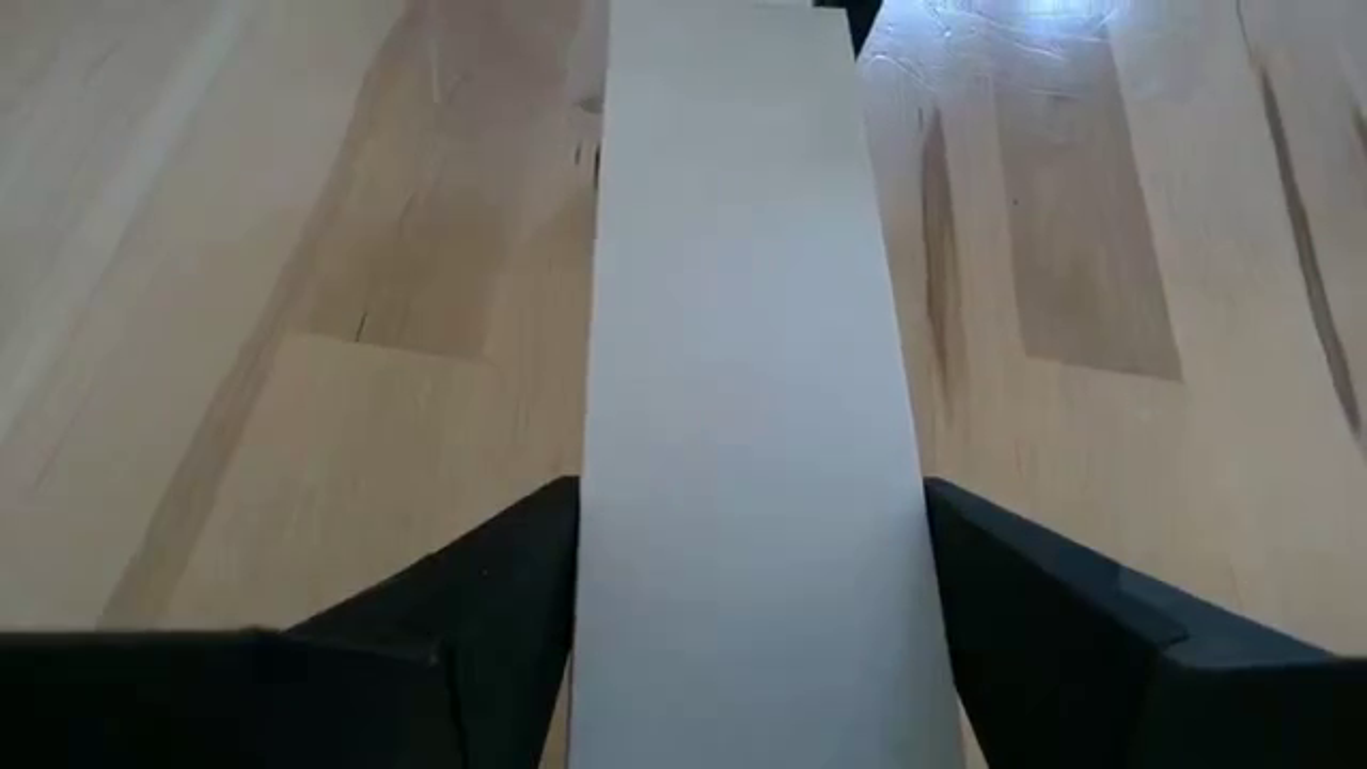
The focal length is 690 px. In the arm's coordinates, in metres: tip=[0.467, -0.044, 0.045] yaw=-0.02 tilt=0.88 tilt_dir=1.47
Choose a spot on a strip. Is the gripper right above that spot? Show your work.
Strip: pixel (761, 661)
Where the gripper would land: (753, 512)
Offset right in the image ≈ -0.001 m
Offset up in the image ≈ -0.023 m
Image right, in the arm's axes = (cos(yaw), sin(yaw)) = (cos(-0.02), sin(-0.02)) = (1.000, -0.020)
Image up, in the arm's axes = (-sin(yaw), cos(yaw)) = (0.020, 1.000)
Move = offset right × image right + offset up × image up = -0.001 × (1.000, -0.020) + (-0.023) × (0.020, 1.000) = (-0.001, -0.023) m
Target = tip + move = (0.467, -0.044) + (-0.001, -0.023) = (0.466, -0.067) m
Distance to move = √((-0.001)² + (-0.023)²) = 0.023 m
Lined up (within 0.02 m)? 0.023 ≥ 0.02, so no
